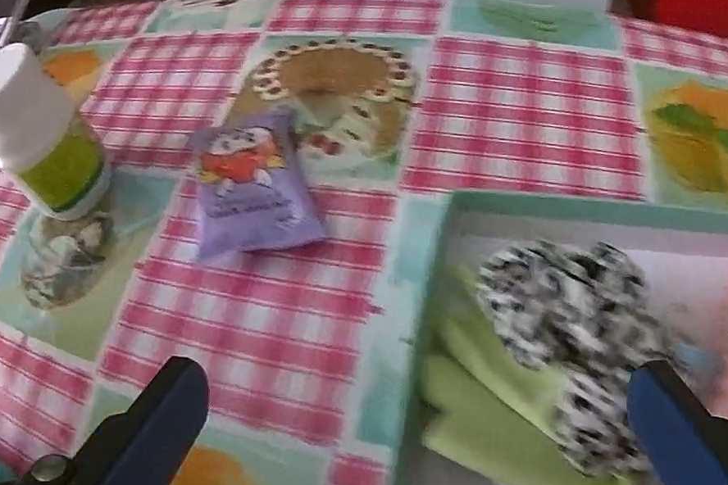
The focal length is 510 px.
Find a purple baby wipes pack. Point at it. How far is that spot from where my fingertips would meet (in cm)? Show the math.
Where the fingertips would meet: pixel (417, 352), depth: about 12.9 cm
Purple baby wipes pack: pixel (256, 202), depth: about 23.1 cm
Forward = object depth - fingertip depth = 23.1 - 12.9 = 10.2 cm
Right of the fingertips: about -7.5 cm
Down from the fingertips: about -4.1 cm
Distance = sqrt(forward^2 + right^2 + down^2) = sqrt(10.2^2 + (-7.5)^2 + (-4.1)^2) = 13.3 cm
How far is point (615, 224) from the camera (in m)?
0.205
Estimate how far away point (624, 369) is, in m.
0.124
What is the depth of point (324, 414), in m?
0.185
